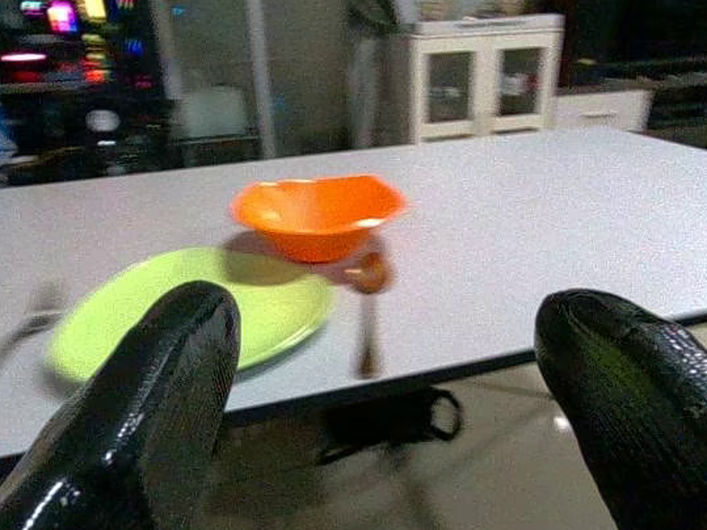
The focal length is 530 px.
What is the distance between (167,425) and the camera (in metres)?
0.065

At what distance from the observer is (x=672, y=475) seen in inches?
2.58

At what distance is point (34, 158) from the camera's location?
3.363 feet

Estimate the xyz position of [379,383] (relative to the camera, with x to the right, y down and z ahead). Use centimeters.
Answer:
(1.7, 8.0, 35.6)

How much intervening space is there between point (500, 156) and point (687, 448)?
34.08 inches

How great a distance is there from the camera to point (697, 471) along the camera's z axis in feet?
0.202

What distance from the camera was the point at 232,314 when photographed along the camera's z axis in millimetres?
102

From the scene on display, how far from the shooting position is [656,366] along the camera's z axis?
2.73 inches

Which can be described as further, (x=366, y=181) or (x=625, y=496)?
(x=366, y=181)

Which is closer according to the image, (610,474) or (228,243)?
(610,474)

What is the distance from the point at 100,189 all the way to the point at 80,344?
51.8 centimetres

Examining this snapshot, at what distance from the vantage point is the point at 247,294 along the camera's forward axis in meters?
0.458

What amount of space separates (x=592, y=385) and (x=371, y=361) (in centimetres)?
29.5

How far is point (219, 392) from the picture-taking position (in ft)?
0.304

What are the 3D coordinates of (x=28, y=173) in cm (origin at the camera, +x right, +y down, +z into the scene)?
(-62.4, -17.5, 100.3)

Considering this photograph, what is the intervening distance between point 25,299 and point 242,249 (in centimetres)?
20.5

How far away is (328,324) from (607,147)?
700 millimetres

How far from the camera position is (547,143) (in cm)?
93.9

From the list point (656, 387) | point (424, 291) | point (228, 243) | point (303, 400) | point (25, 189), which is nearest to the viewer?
point (656, 387)

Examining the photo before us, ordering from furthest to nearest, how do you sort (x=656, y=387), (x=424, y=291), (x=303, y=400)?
(x=424, y=291) → (x=303, y=400) → (x=656, y=387)

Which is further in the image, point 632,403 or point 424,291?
point 424,291

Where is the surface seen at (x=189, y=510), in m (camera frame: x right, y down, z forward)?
(-0.024, 0.036, 0.076)
